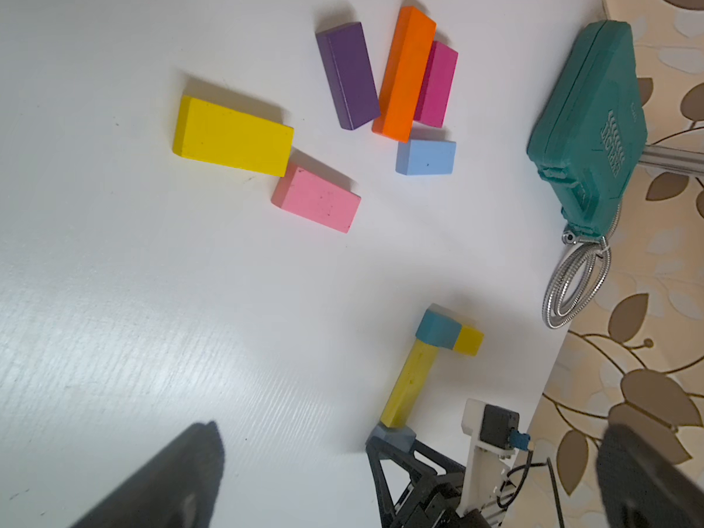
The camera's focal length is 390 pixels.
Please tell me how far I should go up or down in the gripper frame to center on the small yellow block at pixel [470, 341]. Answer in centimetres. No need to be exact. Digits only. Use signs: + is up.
-25
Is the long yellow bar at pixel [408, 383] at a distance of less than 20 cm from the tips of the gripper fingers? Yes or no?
No.
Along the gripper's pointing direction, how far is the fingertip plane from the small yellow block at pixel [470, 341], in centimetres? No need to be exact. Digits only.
30
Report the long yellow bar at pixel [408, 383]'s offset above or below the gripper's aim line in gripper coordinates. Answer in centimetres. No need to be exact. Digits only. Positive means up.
-24
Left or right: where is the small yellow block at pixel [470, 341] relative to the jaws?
right
